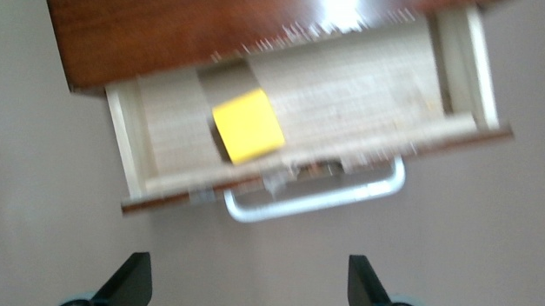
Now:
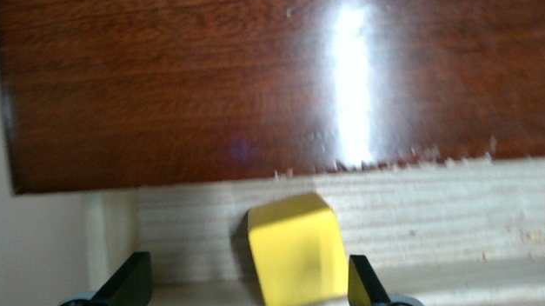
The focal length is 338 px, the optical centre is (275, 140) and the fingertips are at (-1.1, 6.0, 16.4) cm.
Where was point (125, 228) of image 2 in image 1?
[140, 134]
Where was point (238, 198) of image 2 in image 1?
[211, 102]
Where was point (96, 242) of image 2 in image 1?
[121, 133]
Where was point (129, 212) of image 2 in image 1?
[142, 123]
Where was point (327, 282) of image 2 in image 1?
[268, 137]
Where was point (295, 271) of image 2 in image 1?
[245, 131]
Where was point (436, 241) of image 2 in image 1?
[358, 120]
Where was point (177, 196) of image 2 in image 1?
[171, 109]
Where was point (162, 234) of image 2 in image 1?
[166, 138]
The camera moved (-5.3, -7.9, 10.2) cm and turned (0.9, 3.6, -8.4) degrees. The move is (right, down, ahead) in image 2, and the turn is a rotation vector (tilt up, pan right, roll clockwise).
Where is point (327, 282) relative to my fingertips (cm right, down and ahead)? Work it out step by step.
Same point in image 1: (268, 137)
Lens distortion: small
Without the rotation = (268, 137) rotated by (-0.9, -3.6, 8.4) degrees = (247, 140)
Parallax in y = 140 − 282 = -142 px
Pixels from centre = 140 − 140 = 0 px
Depth = (focal length × move down − pixels from centre × move ahead) / parallax = (338 × (-7.9) − 0 × 10.2) / (-142) = (-2670.2 − 0) / (-142) = -2670.2 / (-142) = 18.8 cm
Right of the camera = (x − centre x) × depth / focal length = (327 − 275) × 18.8 / 338 = 2.9 cm
Down from the camera = (y − centre y) × depth / focal length = (282 − 140) × 18.8 / 338 = 7.9 cm
Offset = (right, down, depth) − fingertips = (2.9, 7.9, 18.8) − (-1.1, 6.0, 16.4) = (4.0, 1.9, 2.4) cm
Between the fingers? no
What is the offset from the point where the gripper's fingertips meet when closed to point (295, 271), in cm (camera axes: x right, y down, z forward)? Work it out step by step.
Same point in image 1: (245, 131)
Lens distortion: small
Without the rotation = (245, 131) rotated by (-0.9, -3.6, 8.4) degrees = (225, 130)
Parallax in y = 130 − 271 = -141 px
Pixels from centre = 130 − 140 = -10 px
Depth = (focal length × move down − pixels from centre × move ahead) / parallax = (338 × (-7.9) − (-10) × 10.2) / (-141) = (-2670.2 − (-102)) / (-141) = -2568.2 / (-141) = 18.2 cm
Right of the camera = (x − centre x) × depth / focal length = (295 − 275) × 18.2 / 338 = 1.1 cm
Down from the camera = (y − centre y) × depth / focal length = (271 − 140) × 18.2 / 338 = 7.1 cm
Offset = (right, down, depth) − fingertips = (1.1, 7.1, 18.2) − (-1.1, 6.0, 16.4) = (2.2, 1.1, 1.8) cm
Between the fingers? no
